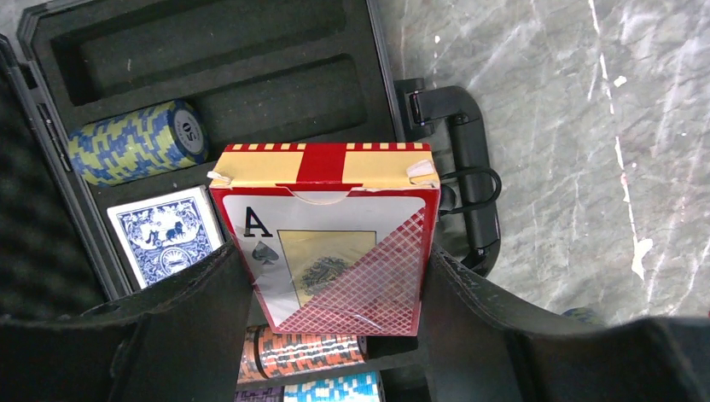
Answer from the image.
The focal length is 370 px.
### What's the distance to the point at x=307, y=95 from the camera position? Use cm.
Roughly 23.3 cm from the viewpoint.

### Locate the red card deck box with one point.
x=332, y=238

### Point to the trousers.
I can't spot any trousers.

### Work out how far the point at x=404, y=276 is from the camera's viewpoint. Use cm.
12.7 cm, roughly.

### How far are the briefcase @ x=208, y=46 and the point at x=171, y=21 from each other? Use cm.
2.6 cm or so.

